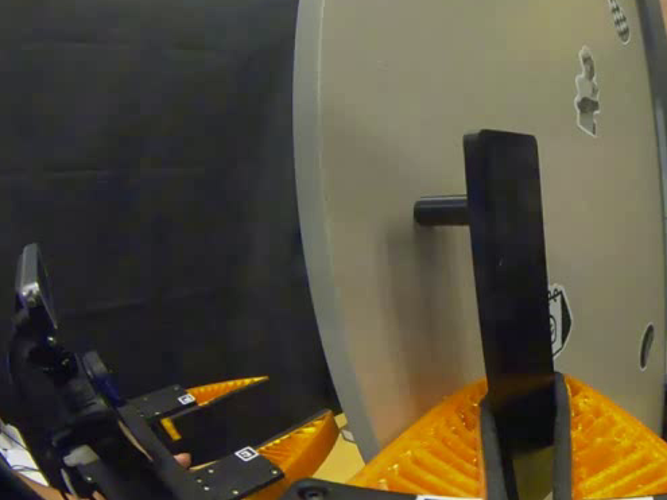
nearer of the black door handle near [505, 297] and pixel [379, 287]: The black door handle near [505, 297]
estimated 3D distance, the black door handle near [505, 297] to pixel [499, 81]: 10 cm
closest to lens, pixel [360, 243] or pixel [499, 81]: Pixel [360, 243]
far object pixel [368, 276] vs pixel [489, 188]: Pixel [368, 276]
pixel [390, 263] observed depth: 13 cm
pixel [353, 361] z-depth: 12 cm
